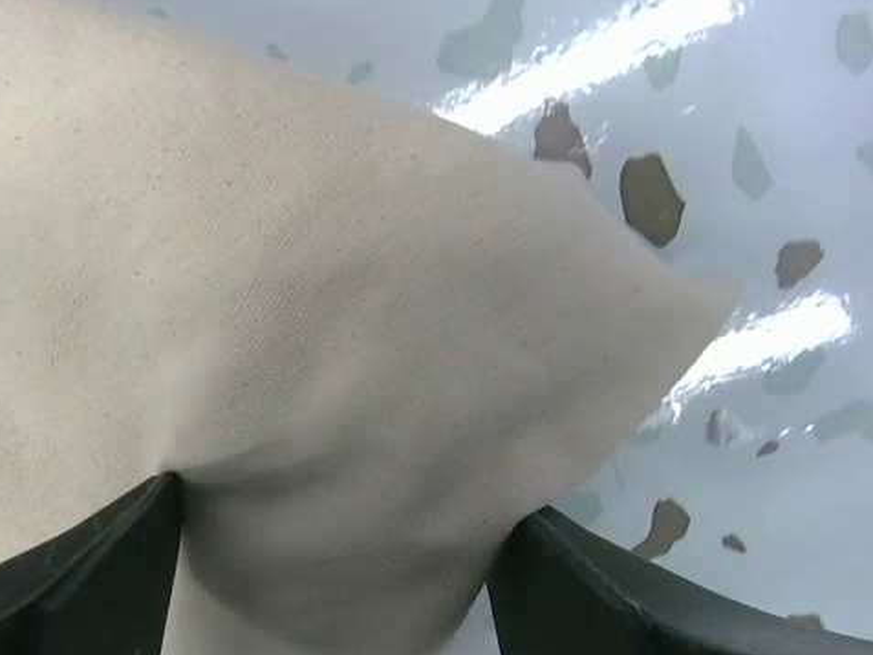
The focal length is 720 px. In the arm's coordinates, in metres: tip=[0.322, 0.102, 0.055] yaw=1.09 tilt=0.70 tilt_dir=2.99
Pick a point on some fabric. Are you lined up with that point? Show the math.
Fabric: at (72, 249)
Where the gripper would land if lowered straight down: (330, 493)
Offset right in the picture: about -0.054 m
Offset up in the picture: about 0.049 m
Picture right, in the arm's axes = (cos(yaw), sin(yaw)) = (cos(1.09), sin(1.09)) = (0.462, 0.887)
Picture up, in the arm's axes = (-sin(yaw), cos(yaw)) = (-0.887, 0.462)
Move = offset right * picture right + offset up * picture up = -0.054 * (0.462, 0.887) + 0.049 * (-0.887, 0.462) = (-0.068, -0.025) m
New position = tip + move = (0.322, 0.102) + (-0.068, -0.025) = (0.254, 0.077) m
Length of the move = sqrt((-0.068)^2 + (-0.025)^2) = 0.072 m
Lined up (within 0.02 m)? 0.072 >= 0.02, so no
